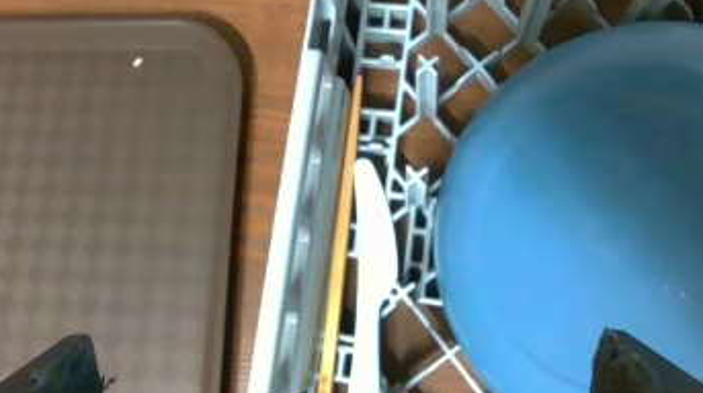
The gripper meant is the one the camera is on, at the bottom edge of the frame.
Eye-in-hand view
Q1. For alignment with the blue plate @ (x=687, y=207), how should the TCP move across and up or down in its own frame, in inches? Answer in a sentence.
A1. Move 4.8 inches to the right and 1.9 inches down.

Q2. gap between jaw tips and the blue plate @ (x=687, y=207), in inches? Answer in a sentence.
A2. It measures 7.5 inches.

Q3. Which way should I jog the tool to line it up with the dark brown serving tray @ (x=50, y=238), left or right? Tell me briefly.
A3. Should be left.

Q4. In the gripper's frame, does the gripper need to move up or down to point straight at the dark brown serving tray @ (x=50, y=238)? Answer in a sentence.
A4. It's down in the gripper's frame.

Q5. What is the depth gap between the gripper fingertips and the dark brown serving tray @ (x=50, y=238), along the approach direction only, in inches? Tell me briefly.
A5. Looks like 10.7 inches.

